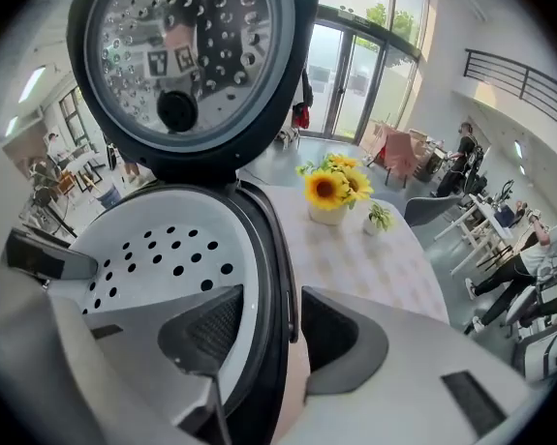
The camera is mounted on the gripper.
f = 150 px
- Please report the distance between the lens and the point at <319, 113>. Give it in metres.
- 2.53 m
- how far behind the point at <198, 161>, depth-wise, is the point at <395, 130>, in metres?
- 1.39 m
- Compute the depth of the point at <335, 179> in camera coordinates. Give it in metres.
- 0.29 m
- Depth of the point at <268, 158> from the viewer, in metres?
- 2.14 m
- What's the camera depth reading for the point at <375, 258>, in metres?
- 0.32 m
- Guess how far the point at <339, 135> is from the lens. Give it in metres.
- 2.89 m
